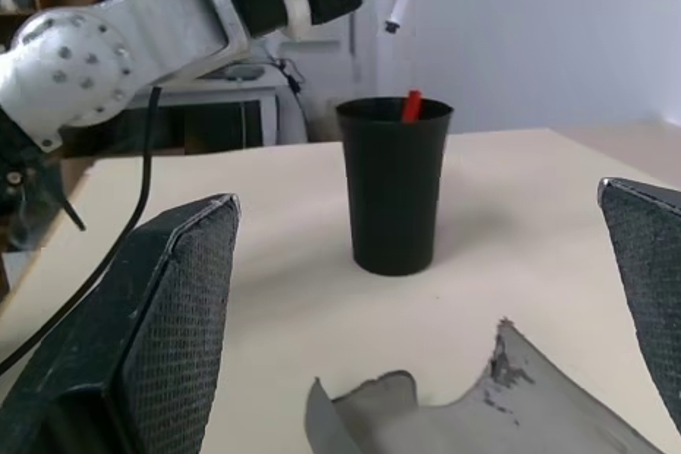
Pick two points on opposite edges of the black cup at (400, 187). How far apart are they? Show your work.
Real size ≈ 6.2 cm
Edges: (347, 187), (438, 187)
Size in pixels = 438 − 347 = 91 px
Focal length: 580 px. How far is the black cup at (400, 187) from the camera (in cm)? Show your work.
Depth = focal length × real size / size in pixels = 580 × 6.2 / 91 = 39.5 cm
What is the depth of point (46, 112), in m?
0.271
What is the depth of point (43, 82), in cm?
26.4
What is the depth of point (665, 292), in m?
0.081
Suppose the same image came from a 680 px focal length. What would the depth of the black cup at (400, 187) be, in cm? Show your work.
Depth = focal length × real size / size in pixels = 680 × 6.2 / 91 = 46.3 cm
